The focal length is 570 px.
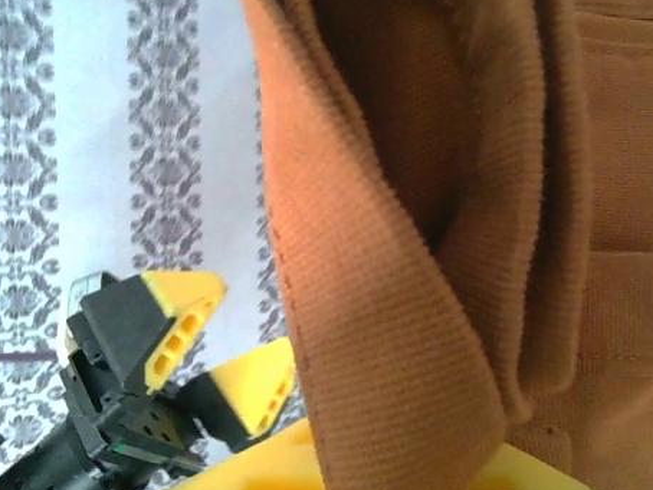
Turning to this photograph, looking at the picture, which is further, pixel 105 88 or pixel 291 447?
pixel 105 88

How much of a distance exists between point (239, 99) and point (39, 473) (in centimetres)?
42.4

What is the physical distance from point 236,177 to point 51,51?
8.29 inches

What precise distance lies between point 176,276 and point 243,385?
0.379 ft

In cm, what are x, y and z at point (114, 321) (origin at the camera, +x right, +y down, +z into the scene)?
(-10.2, 3.7, 28.5)

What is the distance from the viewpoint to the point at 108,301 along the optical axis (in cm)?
29.2

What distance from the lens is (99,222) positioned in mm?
571

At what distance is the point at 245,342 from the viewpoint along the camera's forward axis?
2.130 ft

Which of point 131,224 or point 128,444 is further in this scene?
point 131,224

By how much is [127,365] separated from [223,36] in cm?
44.4

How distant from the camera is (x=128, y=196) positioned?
0.582m

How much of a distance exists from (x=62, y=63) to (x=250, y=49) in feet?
0.620

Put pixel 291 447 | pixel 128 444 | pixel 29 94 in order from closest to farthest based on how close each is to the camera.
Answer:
pixel 291 447 < pixel 128 444 < pixel 29 94

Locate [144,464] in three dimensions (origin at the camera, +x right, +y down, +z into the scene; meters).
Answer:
(-0.096, 0.117, 0.314)

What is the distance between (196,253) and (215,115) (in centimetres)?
14.9

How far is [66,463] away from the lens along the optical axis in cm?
31.1

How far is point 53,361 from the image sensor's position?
1.823ft

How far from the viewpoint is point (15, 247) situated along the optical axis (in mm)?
540

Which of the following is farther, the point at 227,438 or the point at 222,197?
the point at 222,197

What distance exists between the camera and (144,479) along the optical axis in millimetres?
324

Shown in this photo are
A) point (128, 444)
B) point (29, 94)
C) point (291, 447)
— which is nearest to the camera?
point (291, 447)

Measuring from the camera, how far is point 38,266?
1.802 feet

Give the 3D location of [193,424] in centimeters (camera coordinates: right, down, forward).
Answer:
(-8.4, 11.5, 37.3)
